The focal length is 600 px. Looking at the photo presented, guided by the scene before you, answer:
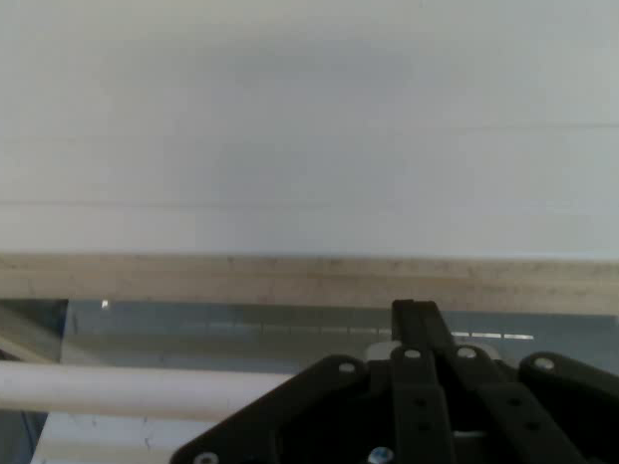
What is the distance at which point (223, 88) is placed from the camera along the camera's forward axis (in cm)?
26.3

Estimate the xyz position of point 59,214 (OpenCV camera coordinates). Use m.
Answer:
(-0.101, -0.007, 0.244)

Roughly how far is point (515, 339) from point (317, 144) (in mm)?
291

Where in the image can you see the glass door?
(236, 321)

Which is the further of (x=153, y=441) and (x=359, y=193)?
(x=153, y=441)

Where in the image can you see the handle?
[138, 385]

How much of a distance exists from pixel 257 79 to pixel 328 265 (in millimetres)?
93

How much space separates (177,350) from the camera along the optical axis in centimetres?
50.1

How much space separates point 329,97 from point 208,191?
6.5 centimetres

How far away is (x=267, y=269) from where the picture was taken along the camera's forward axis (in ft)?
0.759

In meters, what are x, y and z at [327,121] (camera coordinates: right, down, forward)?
(0.007, -0.046, 0.249)

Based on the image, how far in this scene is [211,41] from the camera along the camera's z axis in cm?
27.6

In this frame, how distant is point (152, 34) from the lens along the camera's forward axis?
11.10 inches

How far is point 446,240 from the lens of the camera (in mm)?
217

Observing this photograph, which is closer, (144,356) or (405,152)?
(405,152)

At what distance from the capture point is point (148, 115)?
26.2 centimetres

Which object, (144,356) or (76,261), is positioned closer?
(76,261)

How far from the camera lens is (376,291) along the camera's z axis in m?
0.239
